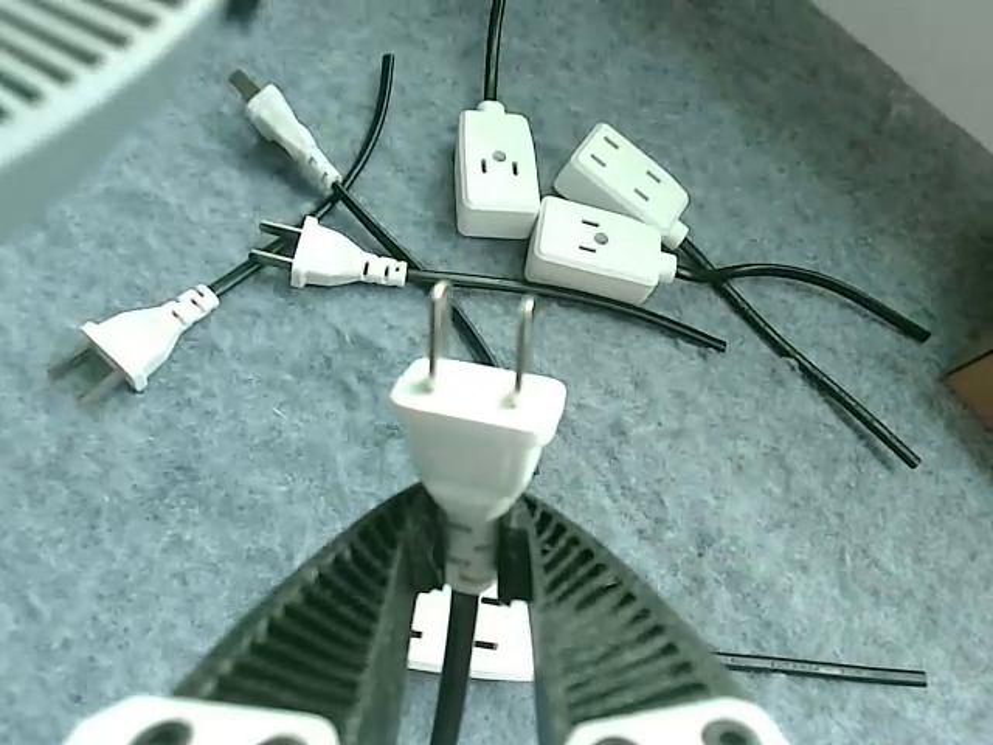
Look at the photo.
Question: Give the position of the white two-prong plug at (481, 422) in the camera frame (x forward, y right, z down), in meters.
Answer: (0.096, -0.005, 0.007)

